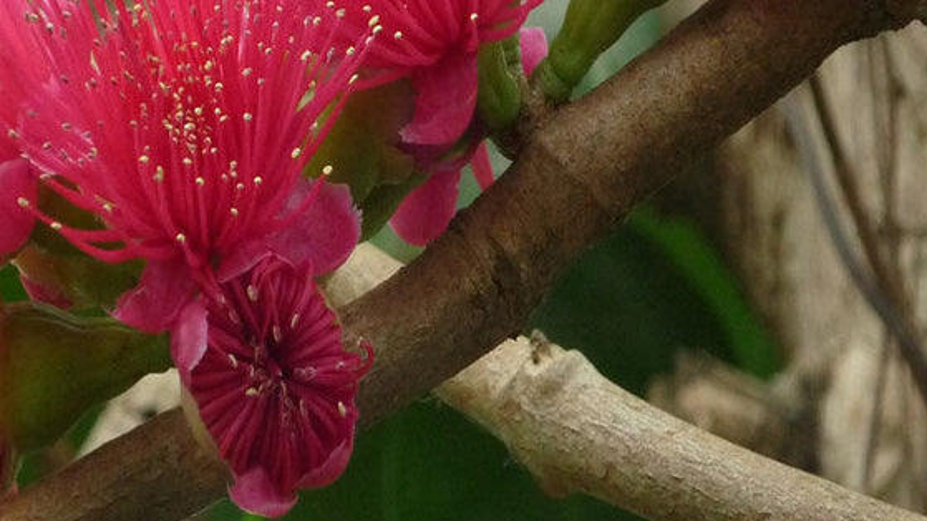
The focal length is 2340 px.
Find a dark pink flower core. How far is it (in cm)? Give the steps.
Pixel: (276, 384)
Edge pixels: (266, 261), (286, 510)
Size in the image = √((286 - 266)² + (510 - 261)²) = 250 px
Real size ≈ 1.9 cm
Distance from the camera = focal length · real size / size in the image = 2340 · 1.9 / 250 = 17.8 cm
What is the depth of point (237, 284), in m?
0.184
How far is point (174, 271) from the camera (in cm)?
18.3
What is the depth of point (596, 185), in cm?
18.4
